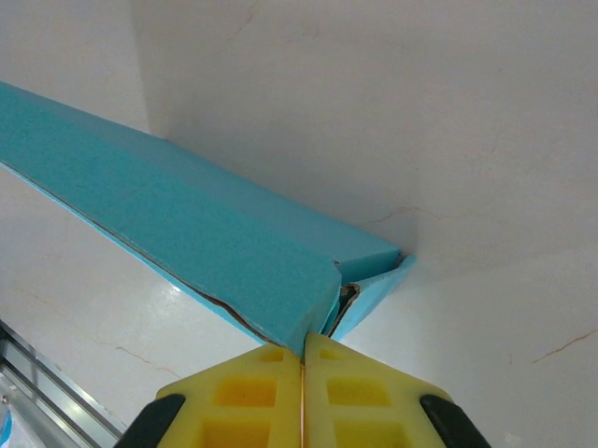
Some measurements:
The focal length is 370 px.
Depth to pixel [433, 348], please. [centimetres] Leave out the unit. 20.7
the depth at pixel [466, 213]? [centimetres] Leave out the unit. 19.6
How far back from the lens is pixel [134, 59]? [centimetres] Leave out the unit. 29.4
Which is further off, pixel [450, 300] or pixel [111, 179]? pixel [450, 300]
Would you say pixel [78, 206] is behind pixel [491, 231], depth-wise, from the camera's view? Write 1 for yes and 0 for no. 0
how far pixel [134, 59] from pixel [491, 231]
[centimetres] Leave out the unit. 29.0
